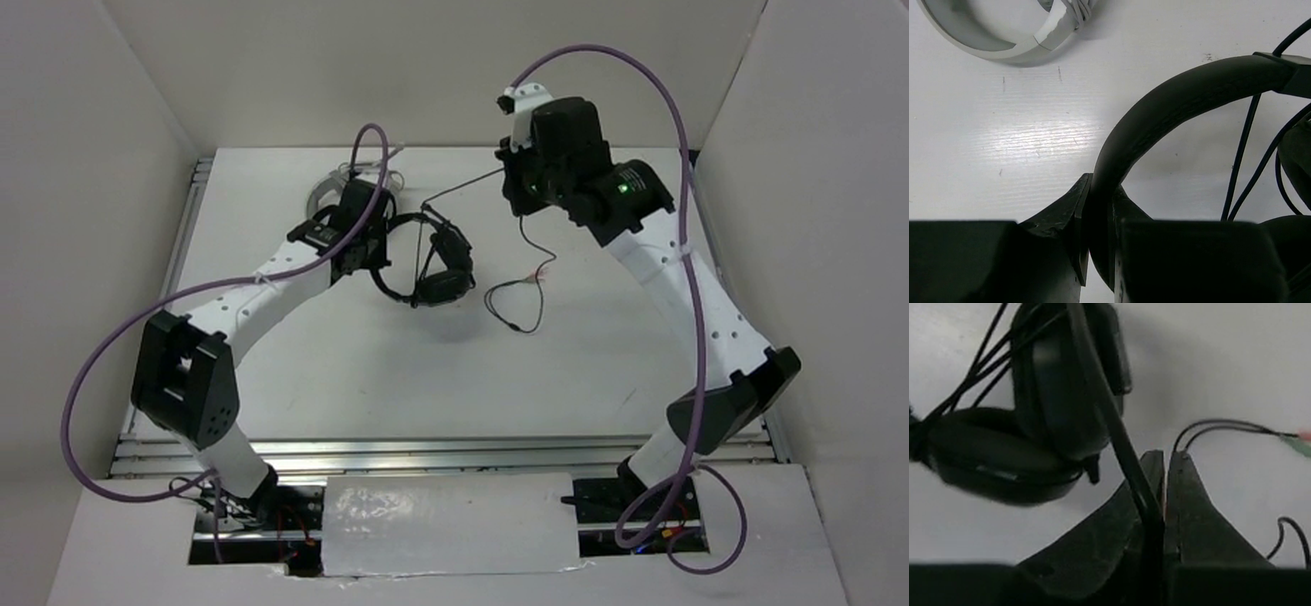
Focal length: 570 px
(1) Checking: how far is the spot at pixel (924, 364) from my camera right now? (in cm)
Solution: I'd say 50.6 cm.
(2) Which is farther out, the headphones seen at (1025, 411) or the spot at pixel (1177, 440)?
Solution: The spot at pixel (1177, 440), by depth.
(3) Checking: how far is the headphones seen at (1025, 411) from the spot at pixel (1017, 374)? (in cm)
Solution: Around 2.0 cm.
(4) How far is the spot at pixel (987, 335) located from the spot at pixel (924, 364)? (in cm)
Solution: Estimated: 6.1 cm.
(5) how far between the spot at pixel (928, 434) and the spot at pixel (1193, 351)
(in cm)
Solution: The distance is about 23.4 cm.
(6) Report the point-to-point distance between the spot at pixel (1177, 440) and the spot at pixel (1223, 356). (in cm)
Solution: Best guess: 8.1 cm.
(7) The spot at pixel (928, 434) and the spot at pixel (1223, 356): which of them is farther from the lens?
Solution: The spot at pixel (1223, 356) is more distant.
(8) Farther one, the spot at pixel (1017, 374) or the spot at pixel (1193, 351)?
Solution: Looks like the spot at pixel (1193, 351).
